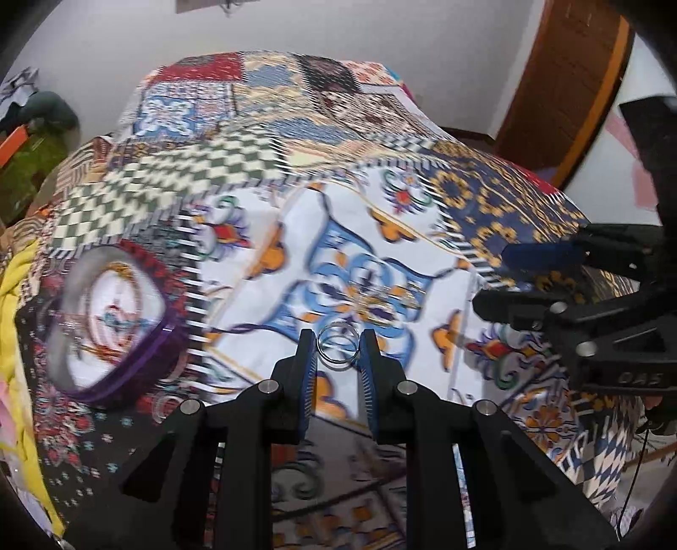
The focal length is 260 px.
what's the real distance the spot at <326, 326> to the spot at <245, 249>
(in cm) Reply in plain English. Straight line: 7.2 cm.
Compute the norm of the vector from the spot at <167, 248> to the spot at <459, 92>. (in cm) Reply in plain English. It comes to 203.2 cm.
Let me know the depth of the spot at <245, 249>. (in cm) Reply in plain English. The camera is 16.1 cm from the spot at <245, 249>.
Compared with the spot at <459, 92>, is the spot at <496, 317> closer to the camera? Yes
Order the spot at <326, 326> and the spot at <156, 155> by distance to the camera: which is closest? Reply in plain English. The spot at <326, 326> is closest.
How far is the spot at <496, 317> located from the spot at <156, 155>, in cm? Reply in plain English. Roughly 33.0 cm in a straight line.
